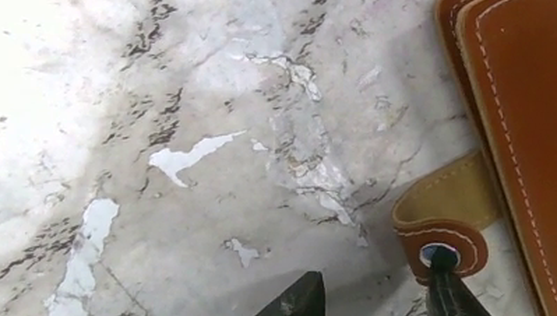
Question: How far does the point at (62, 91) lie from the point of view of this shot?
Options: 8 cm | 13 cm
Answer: 13 cm

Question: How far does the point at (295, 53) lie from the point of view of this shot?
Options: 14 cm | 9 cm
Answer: 14 cm

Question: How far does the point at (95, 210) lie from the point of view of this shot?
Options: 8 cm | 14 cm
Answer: 14 cm

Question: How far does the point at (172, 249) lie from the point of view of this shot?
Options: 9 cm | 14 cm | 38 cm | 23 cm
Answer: 14 cm

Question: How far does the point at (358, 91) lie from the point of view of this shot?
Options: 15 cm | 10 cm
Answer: 15 cm

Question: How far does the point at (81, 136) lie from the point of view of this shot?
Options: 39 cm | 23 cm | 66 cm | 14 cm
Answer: 14 cm

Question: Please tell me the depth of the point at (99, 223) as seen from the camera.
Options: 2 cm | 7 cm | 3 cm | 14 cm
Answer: 14 cm

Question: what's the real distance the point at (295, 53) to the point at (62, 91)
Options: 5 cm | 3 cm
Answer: 5 cm

